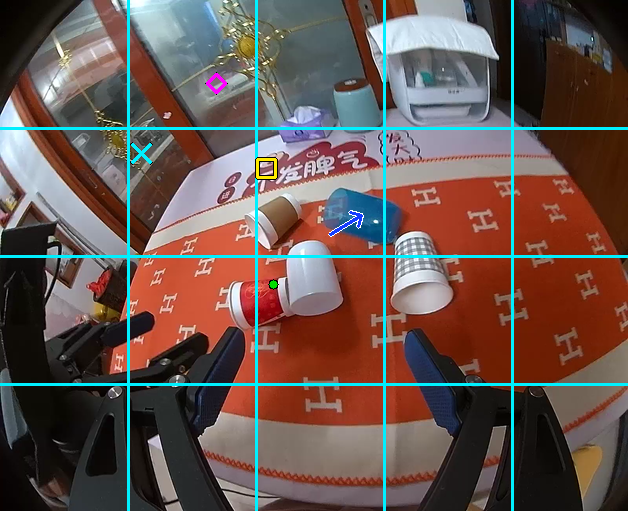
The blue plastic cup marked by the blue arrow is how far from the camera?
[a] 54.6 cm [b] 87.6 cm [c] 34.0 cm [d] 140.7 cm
c
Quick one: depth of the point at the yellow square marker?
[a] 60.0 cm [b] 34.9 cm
a
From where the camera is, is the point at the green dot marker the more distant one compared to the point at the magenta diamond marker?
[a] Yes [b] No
b
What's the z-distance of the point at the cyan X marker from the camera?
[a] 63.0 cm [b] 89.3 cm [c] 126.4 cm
c
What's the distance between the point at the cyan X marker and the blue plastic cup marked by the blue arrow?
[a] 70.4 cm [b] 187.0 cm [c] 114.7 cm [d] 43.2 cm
b
